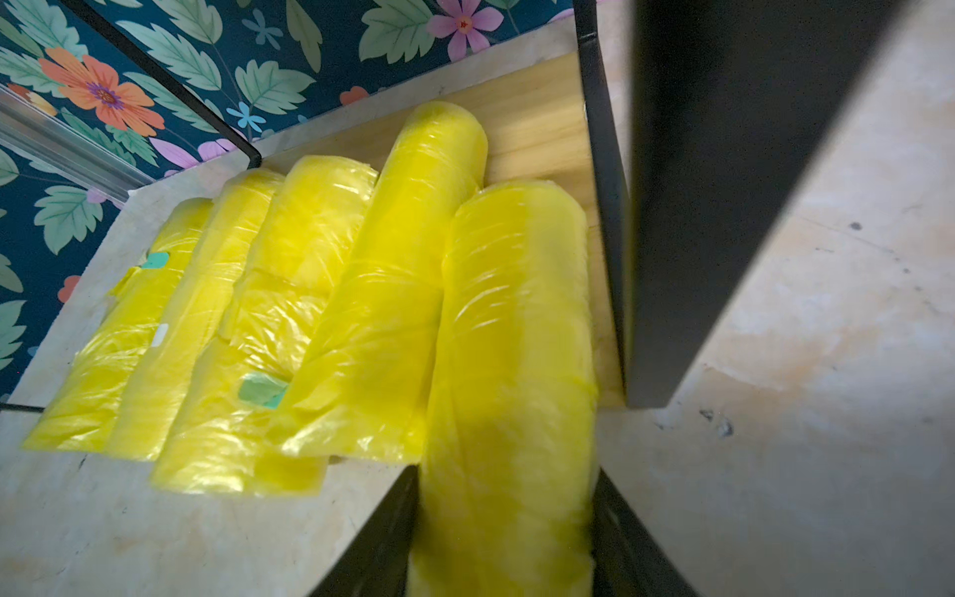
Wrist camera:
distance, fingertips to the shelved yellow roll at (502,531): 2 cm
